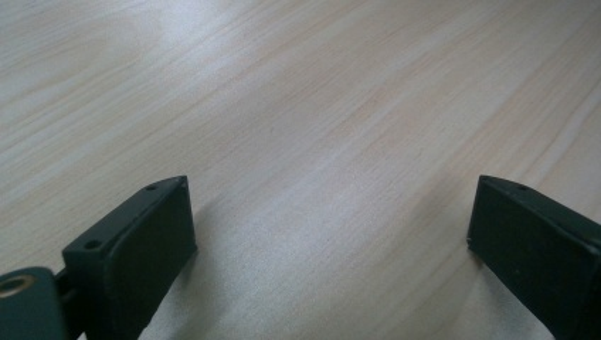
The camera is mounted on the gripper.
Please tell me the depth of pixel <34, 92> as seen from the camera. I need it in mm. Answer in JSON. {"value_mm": 133}
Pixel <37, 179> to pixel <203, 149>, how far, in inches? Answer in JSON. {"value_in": 2.4}
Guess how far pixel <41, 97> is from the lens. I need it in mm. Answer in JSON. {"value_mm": 132}
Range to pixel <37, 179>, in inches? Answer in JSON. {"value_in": 4.5}
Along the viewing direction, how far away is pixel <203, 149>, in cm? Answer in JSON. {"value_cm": 12.0}
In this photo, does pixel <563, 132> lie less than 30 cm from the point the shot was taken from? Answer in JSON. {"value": true}
